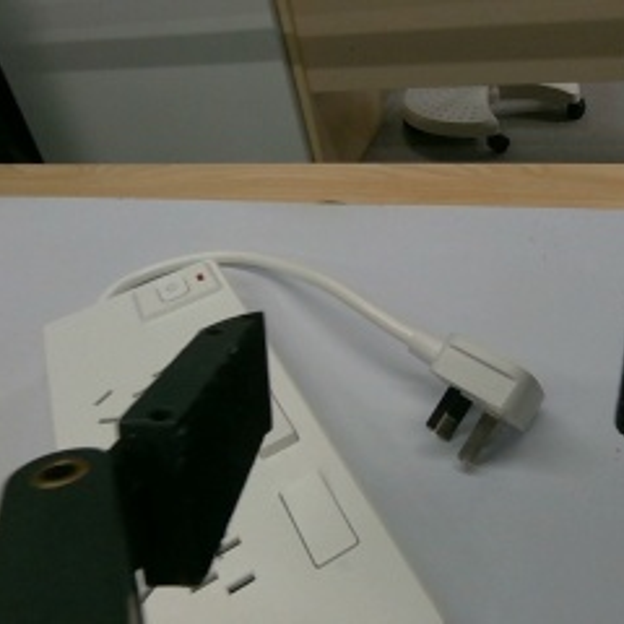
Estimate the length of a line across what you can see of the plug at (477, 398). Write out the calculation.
Physical size ≈ 3.3 cm
Edge pixels: (437, 354), (502, 425)
Apparent size = sqrt((502 - 437)^2 + (425 - 354)^2) = 96 px
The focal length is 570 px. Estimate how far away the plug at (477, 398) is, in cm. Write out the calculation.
Distance = focal length * physical size / apparent size = 570 * 3.3 / 96 = 19.6 cm
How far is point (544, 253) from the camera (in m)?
0.294
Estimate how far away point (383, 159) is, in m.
1.687
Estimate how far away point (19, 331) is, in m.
0.300
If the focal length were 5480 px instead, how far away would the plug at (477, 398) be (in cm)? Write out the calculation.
Distance = focal length * physical size / apparent size = 5480 * 3.3 / 96 = 188.4 cm
